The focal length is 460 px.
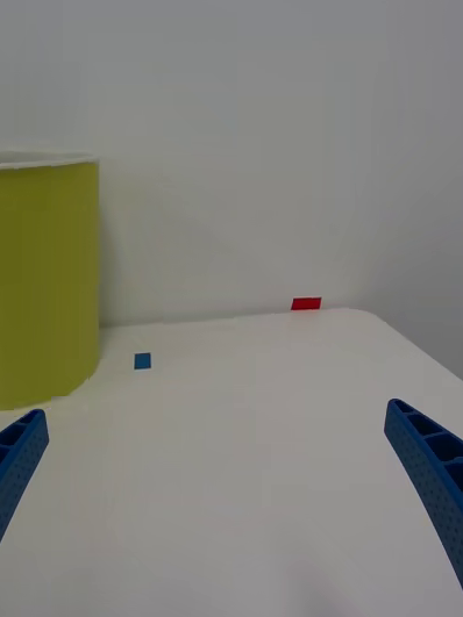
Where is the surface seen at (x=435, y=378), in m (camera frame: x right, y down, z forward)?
(0.221, 0.075, 0.503)

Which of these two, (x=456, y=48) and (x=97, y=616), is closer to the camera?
(x=97, y=616)

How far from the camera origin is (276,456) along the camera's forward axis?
38.5 centimetres

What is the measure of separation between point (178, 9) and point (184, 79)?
7.2cm

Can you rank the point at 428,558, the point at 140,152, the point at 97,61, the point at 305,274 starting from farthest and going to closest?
the point at 305,274, the point at 140,152, the point at 97,61, the point at 428,558

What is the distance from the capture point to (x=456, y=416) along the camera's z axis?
439 mm

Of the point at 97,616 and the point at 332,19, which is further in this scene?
the point at 332,19

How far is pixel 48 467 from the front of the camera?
0.367 metres

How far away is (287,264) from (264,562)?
420 mm

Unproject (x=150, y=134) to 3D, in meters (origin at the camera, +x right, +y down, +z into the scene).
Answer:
(-0.097, -0.210, 0.535)

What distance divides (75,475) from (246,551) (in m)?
0.147

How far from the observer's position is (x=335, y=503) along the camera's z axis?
33.9cm

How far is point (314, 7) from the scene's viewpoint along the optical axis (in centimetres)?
51.2

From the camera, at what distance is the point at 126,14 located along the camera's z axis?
0.477 m

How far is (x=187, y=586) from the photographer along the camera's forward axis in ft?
0.914

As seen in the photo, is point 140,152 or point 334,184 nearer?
point 140,152

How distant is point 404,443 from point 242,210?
49.3 centimetres

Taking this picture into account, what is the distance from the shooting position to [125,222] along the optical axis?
57.4cm

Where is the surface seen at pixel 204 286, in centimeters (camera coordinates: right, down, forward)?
(-3.8, -3.1, 63.4)

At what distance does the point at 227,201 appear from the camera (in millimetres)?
589

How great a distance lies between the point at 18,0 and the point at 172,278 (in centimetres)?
35.8

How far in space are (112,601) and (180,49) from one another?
522 mm

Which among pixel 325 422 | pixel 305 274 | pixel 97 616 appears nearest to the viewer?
pixel 97 616
